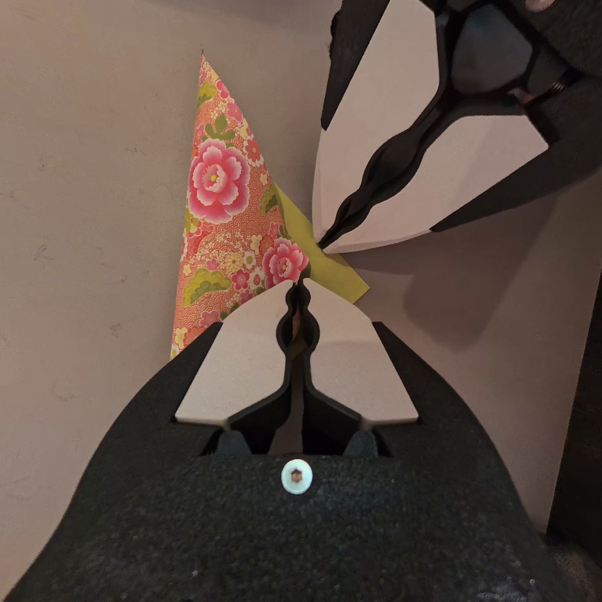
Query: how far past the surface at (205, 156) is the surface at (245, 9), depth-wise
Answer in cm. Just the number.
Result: 3.4
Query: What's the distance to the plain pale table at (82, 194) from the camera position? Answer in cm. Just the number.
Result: 14.0
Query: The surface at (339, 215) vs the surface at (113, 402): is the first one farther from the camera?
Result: Nope.
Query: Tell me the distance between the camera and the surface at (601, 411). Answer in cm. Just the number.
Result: 15.6
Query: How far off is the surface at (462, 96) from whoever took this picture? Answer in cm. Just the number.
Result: 13.8
